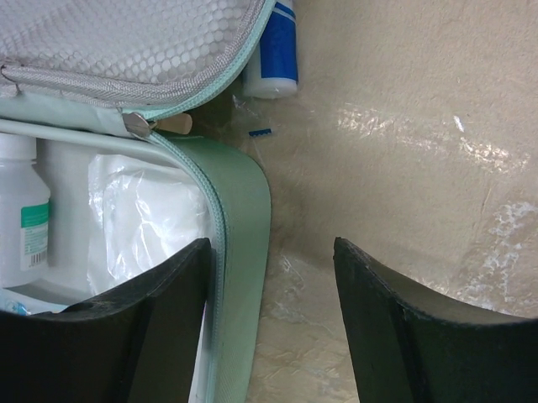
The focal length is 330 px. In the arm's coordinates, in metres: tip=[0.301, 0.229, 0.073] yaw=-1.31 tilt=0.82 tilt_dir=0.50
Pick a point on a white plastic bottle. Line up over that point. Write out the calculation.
White plastic bottle: pixel (25, 195)
Where the gripper would land: (297, 227)
Gap right in the picture ≈ -0.170 m
Gap up in the picture ≈ 0.021 m
Picture right, in the arm's axes = (cos(yaw), sin(yaw)) = (cos(-1.31), sin(-1.31)) = (0.258, -0.966)
Picture up, in the arm's axes = (-sin(yaw), cos(yaw)) = (0.966, 0.258)
Move = gap right × picture right + gap up × picture up = -0.170 × (0.258, -0.966) + 0.021 × (0.966, 0.258) = (-0.024, 0.170) m
Goal = tip + move = (0.301, 0.229) + (-0.024, 0.170) = (0.277, 0.399) m
Length of the move = √((-0.024)² + 0.170²) = 0.172 m
Already lined up (within 0.02 m)? 0.172 ≥ 0.02, so no
